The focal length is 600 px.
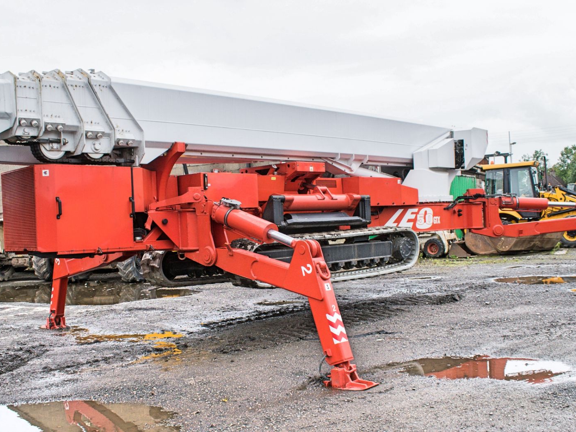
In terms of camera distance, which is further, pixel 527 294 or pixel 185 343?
pixel 527 294

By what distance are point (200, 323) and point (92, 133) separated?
2969 millimetres

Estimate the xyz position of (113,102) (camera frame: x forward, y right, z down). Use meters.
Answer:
(5.87, -1.70, -1.10)

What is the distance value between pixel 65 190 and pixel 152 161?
3.32ft

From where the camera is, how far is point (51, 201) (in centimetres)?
556

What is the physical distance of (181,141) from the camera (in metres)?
6.28

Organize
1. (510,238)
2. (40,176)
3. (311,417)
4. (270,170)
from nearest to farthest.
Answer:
(311,417) < (40,176) < (270,170) < (510,238)

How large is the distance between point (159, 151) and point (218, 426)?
3183mm

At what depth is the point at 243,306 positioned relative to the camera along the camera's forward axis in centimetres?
879

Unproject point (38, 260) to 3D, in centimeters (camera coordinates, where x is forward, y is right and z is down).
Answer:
(1458, -602, 108)

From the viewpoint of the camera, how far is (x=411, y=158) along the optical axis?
8.79 metres

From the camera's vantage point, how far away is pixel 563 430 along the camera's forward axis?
140 inches

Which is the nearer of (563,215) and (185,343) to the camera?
(185,343)

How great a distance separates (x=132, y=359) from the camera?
581 cm

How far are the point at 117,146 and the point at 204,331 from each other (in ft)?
8.00

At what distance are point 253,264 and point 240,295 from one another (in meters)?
4.61

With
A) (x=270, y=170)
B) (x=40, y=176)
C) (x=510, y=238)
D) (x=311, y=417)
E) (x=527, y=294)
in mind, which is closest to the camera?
(x=311, y=417)

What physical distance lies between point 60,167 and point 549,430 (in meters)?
4.50

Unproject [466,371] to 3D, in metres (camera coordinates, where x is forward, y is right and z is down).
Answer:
(4.82, 1.42, 1.24)

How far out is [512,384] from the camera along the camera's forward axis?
4.43m

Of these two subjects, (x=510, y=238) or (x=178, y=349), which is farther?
(x=510, y=238)

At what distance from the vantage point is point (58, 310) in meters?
7.46

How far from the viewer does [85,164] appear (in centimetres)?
597
